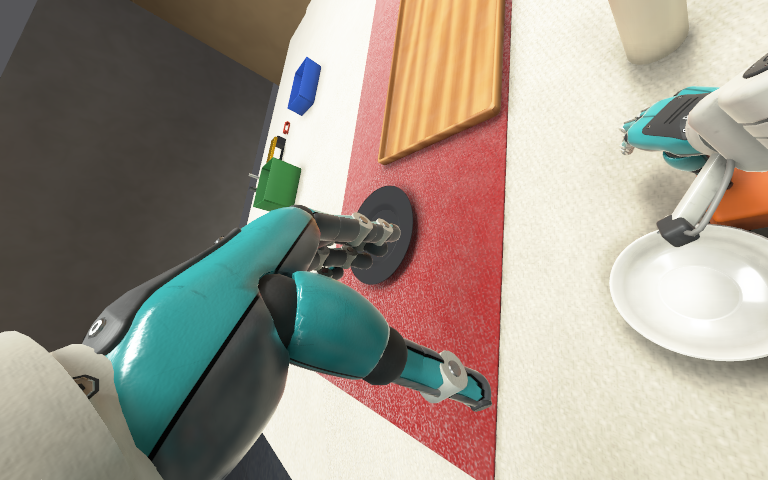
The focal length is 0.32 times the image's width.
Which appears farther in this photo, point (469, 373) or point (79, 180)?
point (79, 180)

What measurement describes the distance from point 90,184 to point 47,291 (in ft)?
5.912

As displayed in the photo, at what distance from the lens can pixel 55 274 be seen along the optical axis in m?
4.268

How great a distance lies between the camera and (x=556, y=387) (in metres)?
0.327

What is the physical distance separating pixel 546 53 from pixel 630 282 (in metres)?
0.377

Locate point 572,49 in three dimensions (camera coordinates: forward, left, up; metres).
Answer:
(0.405, -0.282, 0.285)

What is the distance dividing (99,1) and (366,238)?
813.4cm

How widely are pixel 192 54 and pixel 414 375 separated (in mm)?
7949

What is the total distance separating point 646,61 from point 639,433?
1.367ft

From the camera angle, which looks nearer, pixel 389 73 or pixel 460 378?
pixel 460 378

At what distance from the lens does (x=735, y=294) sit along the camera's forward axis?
0.238m

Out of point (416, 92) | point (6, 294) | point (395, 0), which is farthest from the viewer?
point (6, 294)

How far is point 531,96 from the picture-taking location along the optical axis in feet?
1.439

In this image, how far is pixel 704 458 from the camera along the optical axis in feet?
0.772

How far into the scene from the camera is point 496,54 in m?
0.478

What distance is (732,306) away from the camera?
238 millimetres

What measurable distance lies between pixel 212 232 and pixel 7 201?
8.627 feet

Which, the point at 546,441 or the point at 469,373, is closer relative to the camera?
the point at 469,373

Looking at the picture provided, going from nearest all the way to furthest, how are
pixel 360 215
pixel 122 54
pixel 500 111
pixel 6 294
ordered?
pixel 360 215 < pixel 500 111 < pixel 6 294 < pixel 122 54

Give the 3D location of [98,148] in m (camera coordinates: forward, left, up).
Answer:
(4.681, 4.944, 1.585)

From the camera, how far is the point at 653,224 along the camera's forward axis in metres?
0.294

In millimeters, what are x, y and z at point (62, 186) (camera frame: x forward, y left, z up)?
(4384, 5214, 868)

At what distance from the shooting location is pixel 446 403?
1.403 feet
